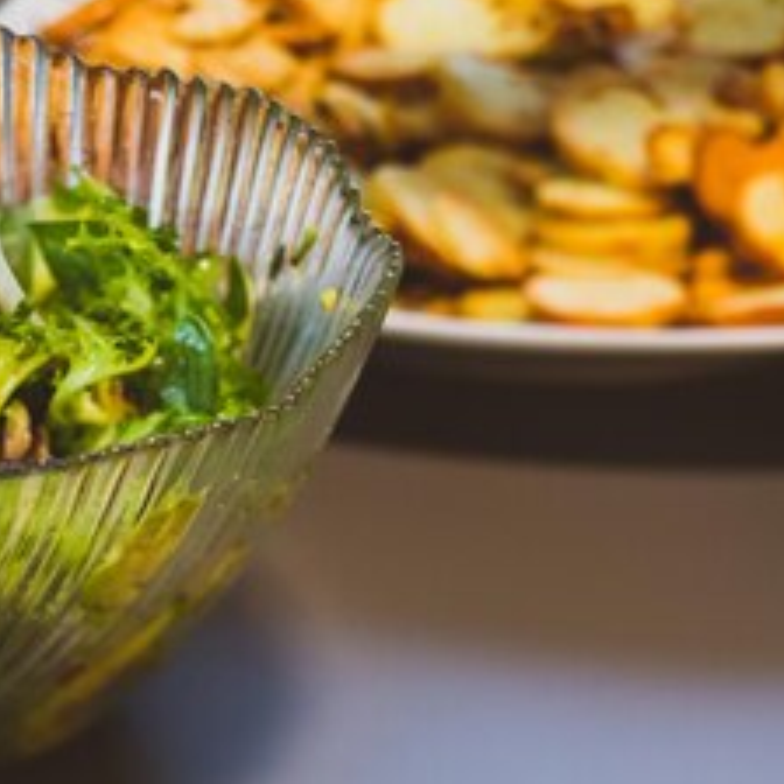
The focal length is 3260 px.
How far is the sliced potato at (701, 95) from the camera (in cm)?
113.5
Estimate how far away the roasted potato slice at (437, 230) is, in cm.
106.1
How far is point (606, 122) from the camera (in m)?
1.106
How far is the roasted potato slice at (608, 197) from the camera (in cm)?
107.4
